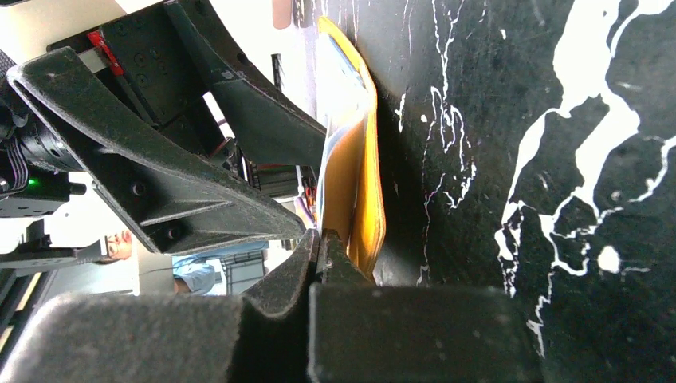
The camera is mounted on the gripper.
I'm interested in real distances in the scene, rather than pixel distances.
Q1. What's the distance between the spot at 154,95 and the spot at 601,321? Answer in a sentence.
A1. The straight-line distance between the spot at 154,95 and the spot at 601,321 is 19.3 cm.

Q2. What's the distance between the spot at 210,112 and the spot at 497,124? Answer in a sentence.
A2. The straight-line distance between the spot at 210,112 and the spot at 497,124 is 18.0 cm.

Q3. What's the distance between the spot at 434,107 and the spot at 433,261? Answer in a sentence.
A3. The straight-line distance between the spot at 434,107 and the spot at 433,261 is 5.7 cm.

